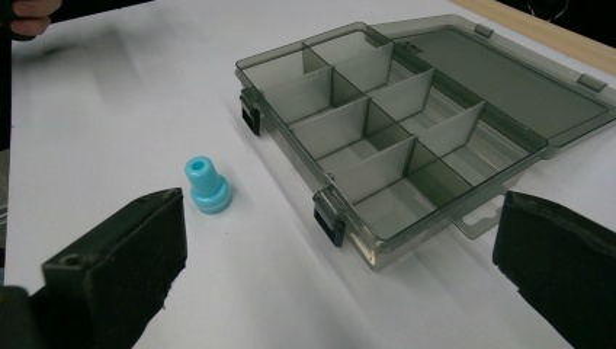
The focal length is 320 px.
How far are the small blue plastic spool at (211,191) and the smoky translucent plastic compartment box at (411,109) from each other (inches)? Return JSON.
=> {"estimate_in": 6.8}
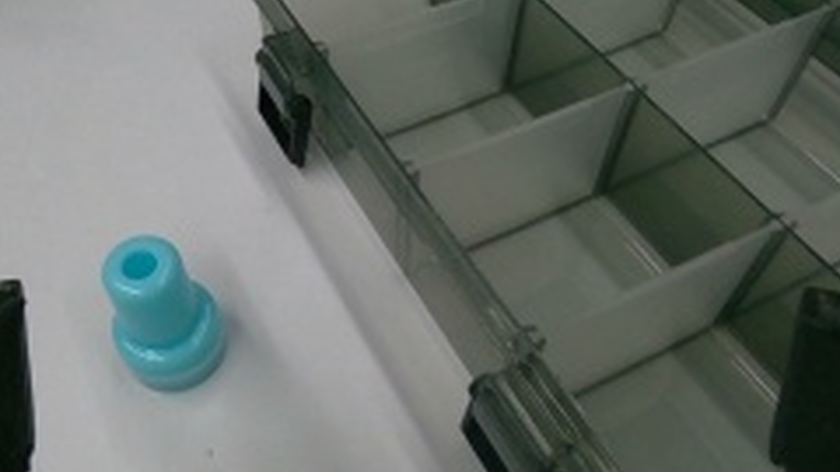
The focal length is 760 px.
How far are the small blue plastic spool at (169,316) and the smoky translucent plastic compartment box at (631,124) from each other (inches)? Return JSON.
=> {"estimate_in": 4.8}
